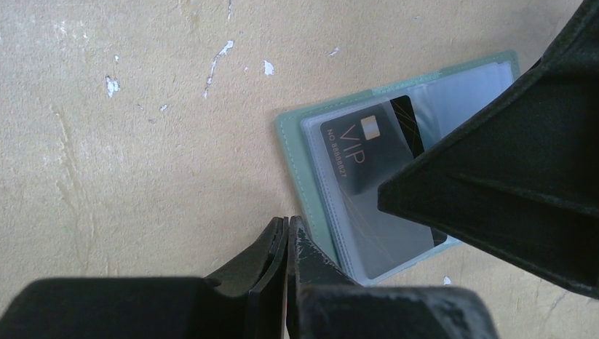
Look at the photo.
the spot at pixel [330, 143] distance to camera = 154 millimeters.
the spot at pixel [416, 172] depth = 123 millimeters.
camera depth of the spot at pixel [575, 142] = 87 millimeters.
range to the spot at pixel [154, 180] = 145 millimeters.
